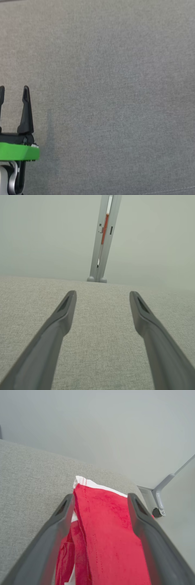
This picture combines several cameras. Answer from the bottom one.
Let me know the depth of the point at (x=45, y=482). approximately 26.4 cm
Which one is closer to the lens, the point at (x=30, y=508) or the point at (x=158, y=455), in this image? the point at (x=30, y=508)
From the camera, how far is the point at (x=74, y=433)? approximately 59.3 cm
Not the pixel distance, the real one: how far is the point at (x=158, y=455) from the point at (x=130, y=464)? approximately 14.7 cm
